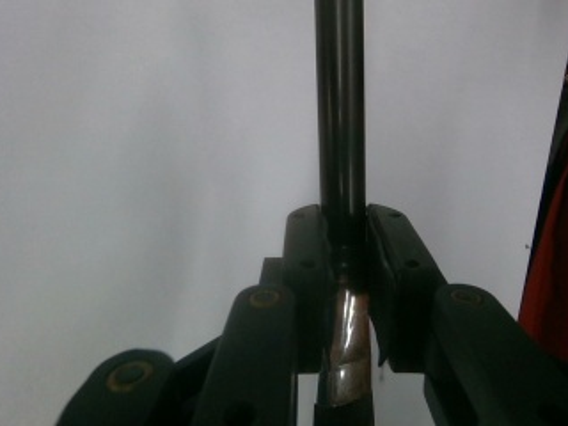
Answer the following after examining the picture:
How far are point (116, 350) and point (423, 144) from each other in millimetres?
163

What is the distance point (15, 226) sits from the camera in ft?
0.524

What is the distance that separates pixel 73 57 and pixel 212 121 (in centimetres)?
6.5

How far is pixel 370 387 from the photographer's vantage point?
0.303ft

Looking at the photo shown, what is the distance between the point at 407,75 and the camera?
18.9 cm

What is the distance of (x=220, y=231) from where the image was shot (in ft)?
0.551

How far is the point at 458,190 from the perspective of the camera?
18.3 centimetres

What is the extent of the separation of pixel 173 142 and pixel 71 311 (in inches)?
3.13

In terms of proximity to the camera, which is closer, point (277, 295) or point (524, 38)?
point (277, 295)

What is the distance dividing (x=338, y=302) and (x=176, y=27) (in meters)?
0.153

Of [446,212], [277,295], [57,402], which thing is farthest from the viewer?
[446,212]

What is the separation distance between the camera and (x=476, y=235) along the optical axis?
180 millimetres

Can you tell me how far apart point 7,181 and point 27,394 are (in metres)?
0.084

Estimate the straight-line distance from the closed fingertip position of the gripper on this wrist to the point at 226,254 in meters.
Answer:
0.069

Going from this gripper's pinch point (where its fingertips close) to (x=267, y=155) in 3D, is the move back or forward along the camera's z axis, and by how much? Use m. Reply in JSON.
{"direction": "forward", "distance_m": 0.063}

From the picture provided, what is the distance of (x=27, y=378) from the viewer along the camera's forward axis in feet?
0.499

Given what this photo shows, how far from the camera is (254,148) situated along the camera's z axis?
175 millimetres

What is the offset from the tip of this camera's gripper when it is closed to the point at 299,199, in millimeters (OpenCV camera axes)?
(-10, -14, 61)

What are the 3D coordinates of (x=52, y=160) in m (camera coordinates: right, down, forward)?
(-0.096, -0.022, 0.165)

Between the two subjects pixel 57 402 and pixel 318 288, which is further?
pixel 57 402

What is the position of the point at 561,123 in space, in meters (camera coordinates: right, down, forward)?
(0.207, -0.067, 0.273)

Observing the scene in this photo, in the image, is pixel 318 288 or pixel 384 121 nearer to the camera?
pixel 318 288

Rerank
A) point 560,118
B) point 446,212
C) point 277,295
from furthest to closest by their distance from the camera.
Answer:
point 560,118 → point 446,212 → point 277,295

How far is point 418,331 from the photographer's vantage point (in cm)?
6.9

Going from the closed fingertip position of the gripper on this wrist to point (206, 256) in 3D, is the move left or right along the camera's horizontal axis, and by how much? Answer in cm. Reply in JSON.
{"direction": "left", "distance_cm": 4.9}

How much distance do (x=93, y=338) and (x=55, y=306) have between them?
0.019m

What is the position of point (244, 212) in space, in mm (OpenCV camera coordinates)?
(-17, 0, 170)
